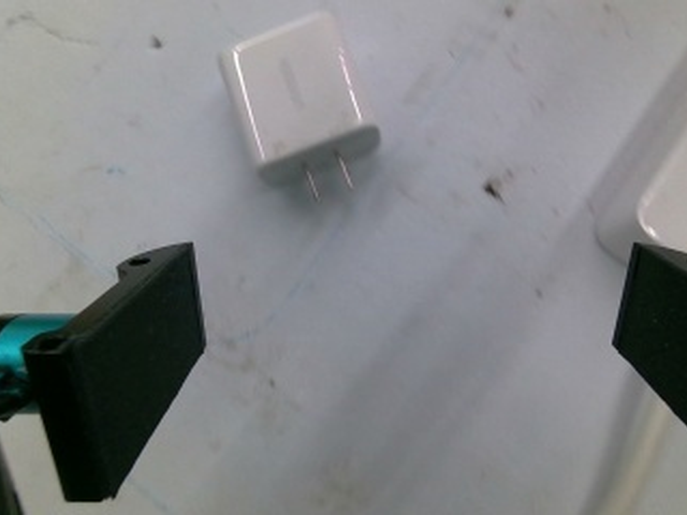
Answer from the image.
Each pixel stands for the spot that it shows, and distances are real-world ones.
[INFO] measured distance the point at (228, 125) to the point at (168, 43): 4.8 centimetres
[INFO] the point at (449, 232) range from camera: 17.6 centimetres
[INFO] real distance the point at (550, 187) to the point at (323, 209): 8.8 centimetres
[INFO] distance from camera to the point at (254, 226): 18.6 centimetres
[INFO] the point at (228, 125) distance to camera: 19.4 centimetres
